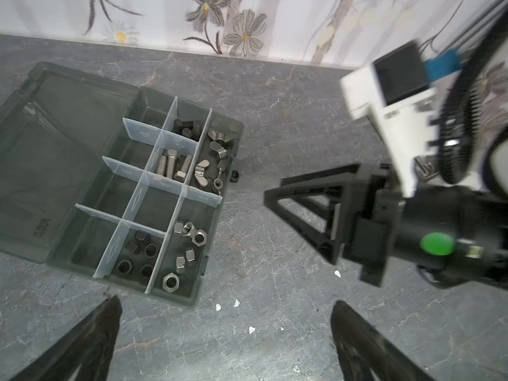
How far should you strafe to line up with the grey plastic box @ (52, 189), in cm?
left by 27.1
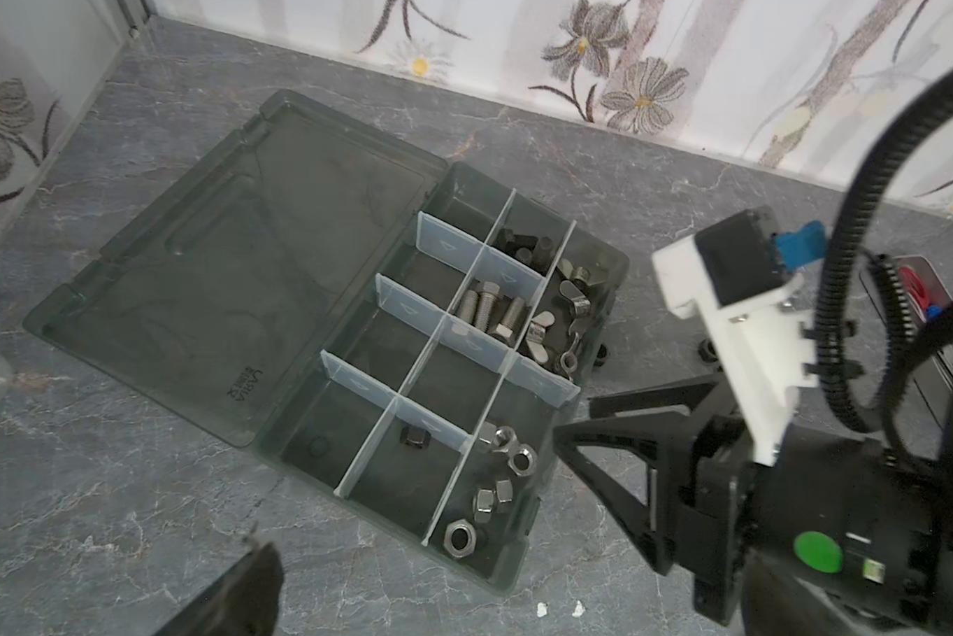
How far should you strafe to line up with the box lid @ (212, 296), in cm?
left by 24.7
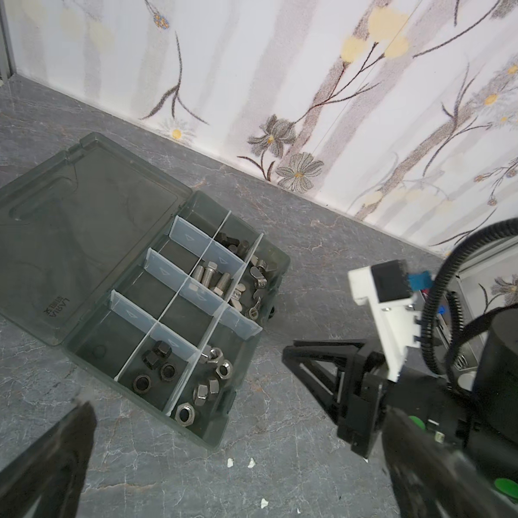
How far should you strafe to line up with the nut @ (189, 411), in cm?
left by 5.7
